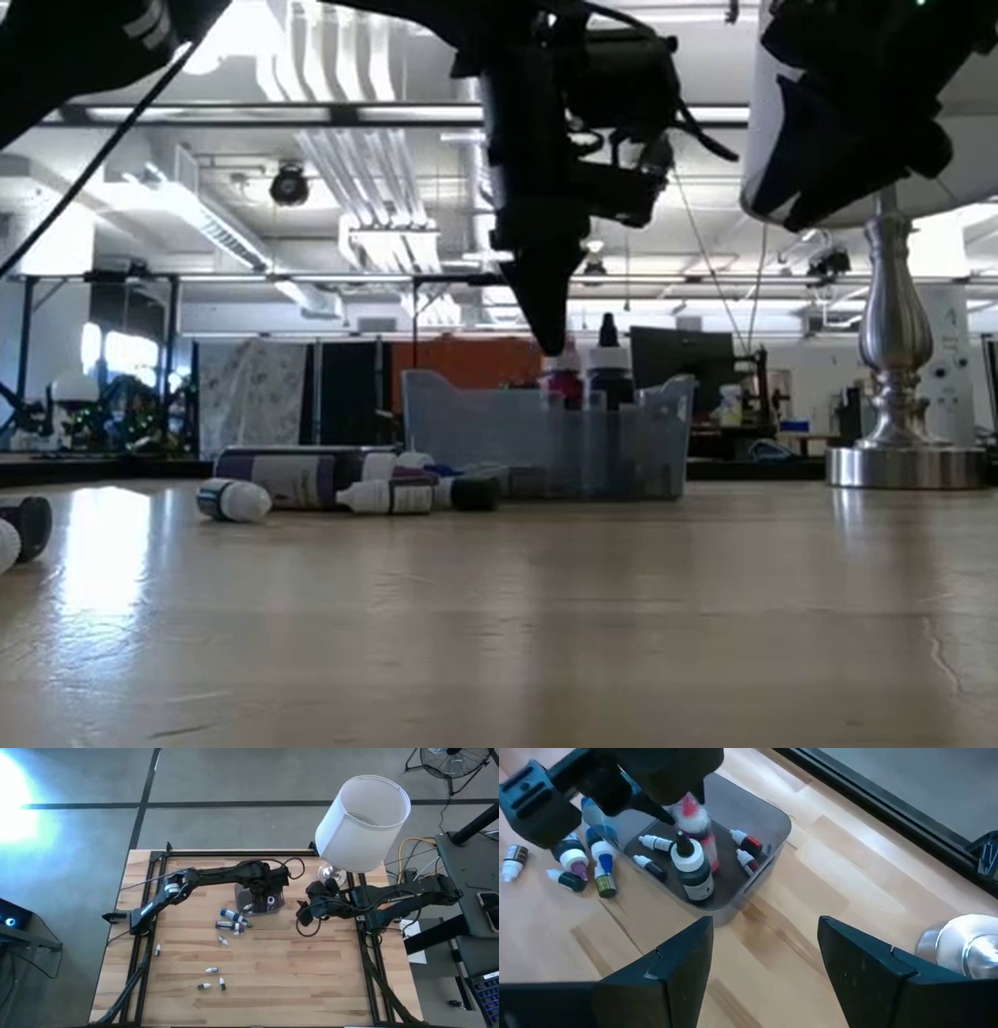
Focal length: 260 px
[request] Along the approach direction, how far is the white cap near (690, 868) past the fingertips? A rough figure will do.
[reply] 12 cm
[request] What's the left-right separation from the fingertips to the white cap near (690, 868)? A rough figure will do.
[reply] left 6 cm
